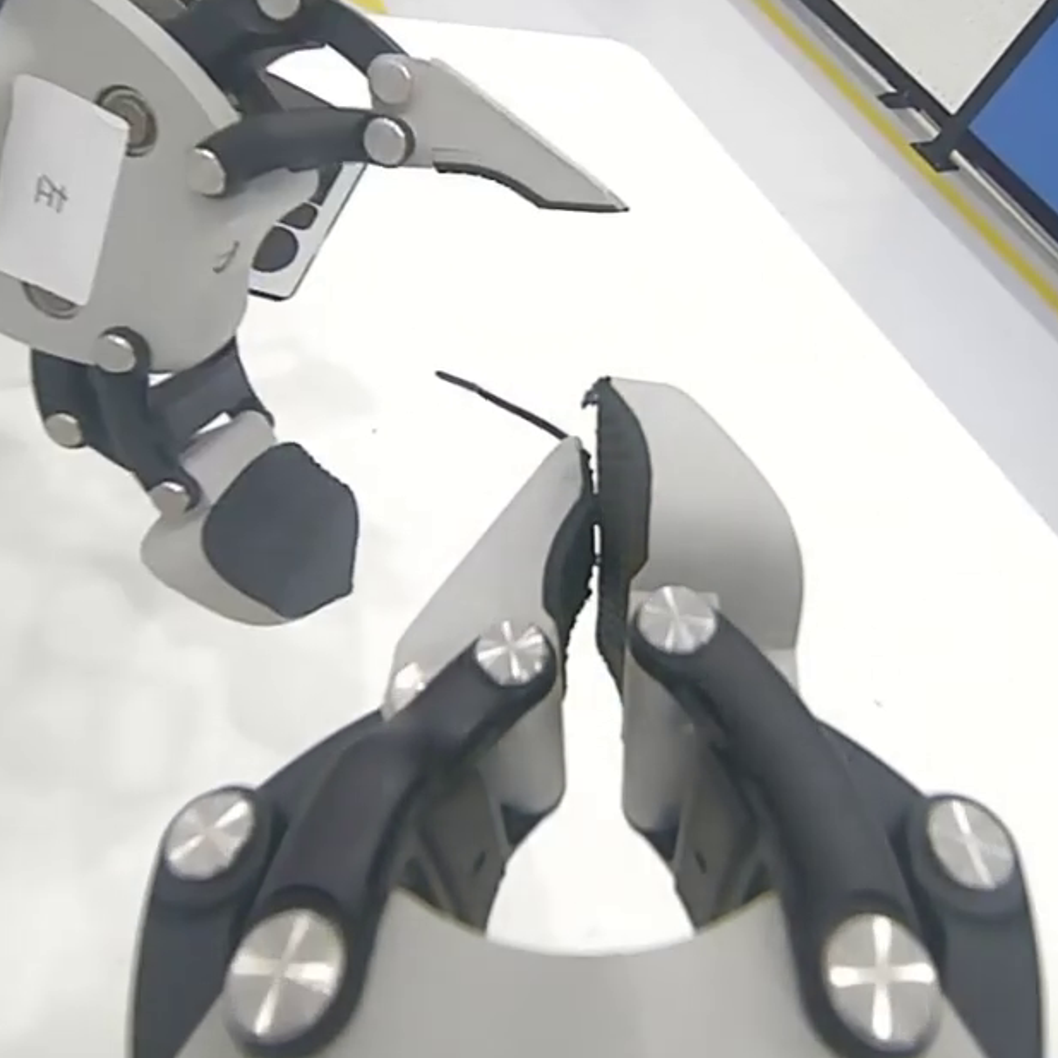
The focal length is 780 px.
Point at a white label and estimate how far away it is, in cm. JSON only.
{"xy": [59, 172], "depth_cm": 14.4}
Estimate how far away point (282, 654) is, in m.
0.28
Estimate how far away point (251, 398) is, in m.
0.20
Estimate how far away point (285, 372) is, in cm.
35.1
